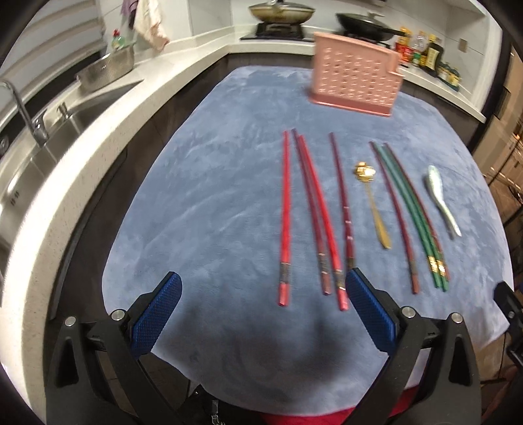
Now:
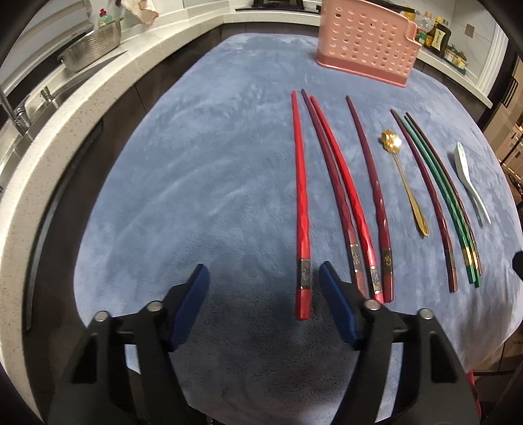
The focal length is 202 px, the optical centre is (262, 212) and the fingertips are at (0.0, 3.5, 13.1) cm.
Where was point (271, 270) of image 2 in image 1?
[261, 270]
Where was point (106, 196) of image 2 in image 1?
[135, 213]
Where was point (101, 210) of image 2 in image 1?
[131, 224]
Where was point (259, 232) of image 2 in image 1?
[254, 244]
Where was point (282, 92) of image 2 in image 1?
[276, 131]
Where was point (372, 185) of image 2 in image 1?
[342, 209]
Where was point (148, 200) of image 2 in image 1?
[171, 219]
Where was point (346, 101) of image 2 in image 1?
[330, 137]
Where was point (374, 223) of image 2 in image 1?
[341, 238]
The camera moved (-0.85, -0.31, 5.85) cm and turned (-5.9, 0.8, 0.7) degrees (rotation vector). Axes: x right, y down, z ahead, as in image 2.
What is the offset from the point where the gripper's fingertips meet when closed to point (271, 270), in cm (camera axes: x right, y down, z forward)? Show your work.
Same point in image 1: (261, 270)
Lens distortion: small
Corrected for the turn = (261, 270) rotated by (5.9, -0.8, -0.7) degrees = (259, 248)
Shift in y = 248 − 270 = -22 px
Pixels from centre = 248 − 212 = 36 px
Depth = (focal length × move down − pixels from centre × move ahead) ÷ shift = (202 × (-0.31) − 36 × 5.85) ÷ (-22) = (-62.62 − 210.6) ÷ (-22) = -273.22 ÷ (-22) = 12.4 cm
Right of the camera = (x − centre x) × depth ÷ focal length = (271 − 262) × 12.4 ÷ 202 = 0.6 cm
Down from the camera = (y − centre y) × depth ÷ focal length = (270 − 212) × 12.4 ÷ 202 = 3.6 cm
Offset = (right, down, depth) − fingertips = (0.6, 3.6, 12.4) − (0.0, 3.5, 13.1) = (0.6, 0.1, -0.7) cm
Would closing now pinch that exact spot? yes
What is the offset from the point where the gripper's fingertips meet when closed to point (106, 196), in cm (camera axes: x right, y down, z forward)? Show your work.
Same point in image 1: (135, 213)
Lens distortion: too large to triangulate
Depth by eye ≈ 16.0 cm
Right of the camera ≈ -15.9 cm
Down from the camera ≈ -1.6 cm
Offset = (right, down, depth) − fingertips = (-15.9, -1.6, 16.0) − (0.0, 3.5, 13.1) = (-15.9, -5.1, 2.9) cm
Would closing now pinch that exact spot? no
